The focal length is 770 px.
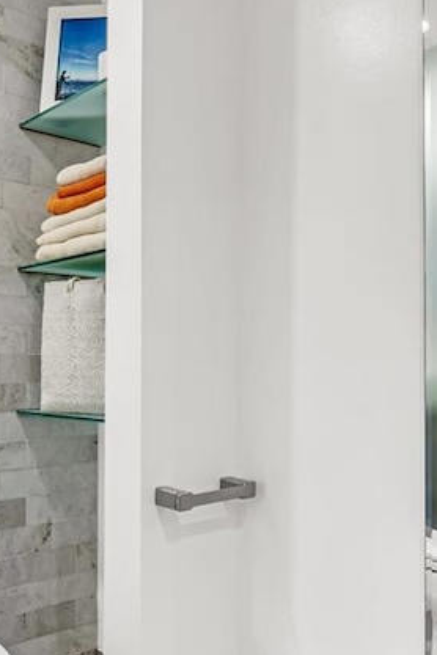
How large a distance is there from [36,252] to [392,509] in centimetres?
120

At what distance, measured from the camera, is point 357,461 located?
5.26 ft

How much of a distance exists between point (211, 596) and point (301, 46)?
50.5 inches

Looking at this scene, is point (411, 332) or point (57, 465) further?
point (57, 465)

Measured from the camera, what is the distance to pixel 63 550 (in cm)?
223

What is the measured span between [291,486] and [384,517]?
0.25 metres

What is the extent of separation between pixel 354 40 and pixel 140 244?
63 centimetres

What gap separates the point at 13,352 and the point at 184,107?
0.86 metres

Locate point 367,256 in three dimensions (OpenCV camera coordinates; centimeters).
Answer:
(31, -15, 160)

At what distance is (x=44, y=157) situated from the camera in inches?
88.1

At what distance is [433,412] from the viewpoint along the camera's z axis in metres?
1.48

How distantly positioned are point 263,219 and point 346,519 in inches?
27.9

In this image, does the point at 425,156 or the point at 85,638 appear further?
the point at 85,638

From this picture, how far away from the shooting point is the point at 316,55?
67.5 inches

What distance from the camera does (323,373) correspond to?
66.1 inches

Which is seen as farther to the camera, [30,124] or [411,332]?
[30,124]

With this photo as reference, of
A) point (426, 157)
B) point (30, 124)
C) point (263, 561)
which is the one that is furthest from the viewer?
point (30, 124)

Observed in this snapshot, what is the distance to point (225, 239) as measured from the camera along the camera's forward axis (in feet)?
6.04

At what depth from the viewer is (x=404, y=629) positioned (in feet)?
4.93

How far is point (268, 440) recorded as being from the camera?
1.80 m

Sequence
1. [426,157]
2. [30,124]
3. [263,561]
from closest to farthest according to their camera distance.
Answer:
[426,157] < [263,561] < [30,124]

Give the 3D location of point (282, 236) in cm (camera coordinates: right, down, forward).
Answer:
(14, -21, 177)

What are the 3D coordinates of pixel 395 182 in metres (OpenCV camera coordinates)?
(0.35, -0.29, 1.55)
